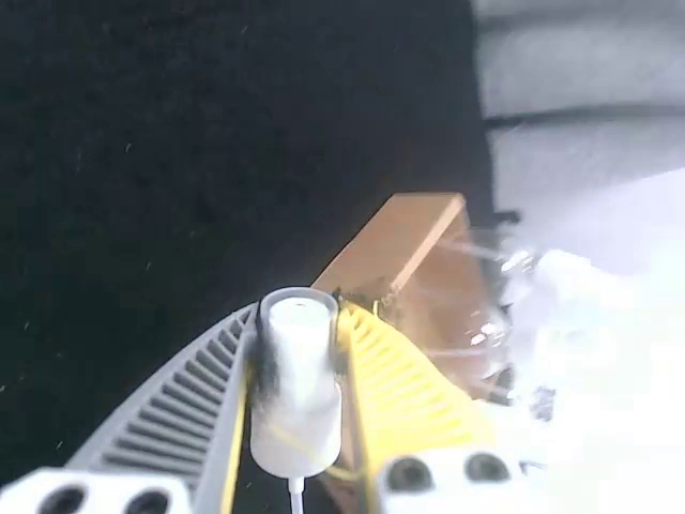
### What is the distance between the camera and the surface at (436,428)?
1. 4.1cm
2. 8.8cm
2. 8.8cm

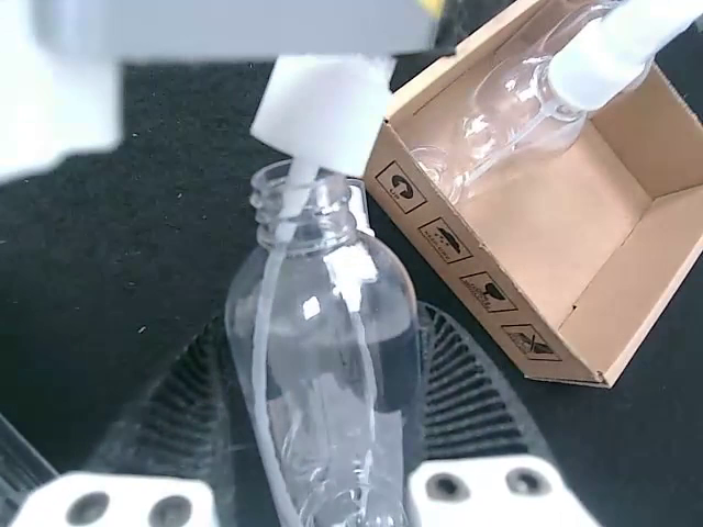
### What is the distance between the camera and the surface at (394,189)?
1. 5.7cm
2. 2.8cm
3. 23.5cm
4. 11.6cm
3. 23.5cm

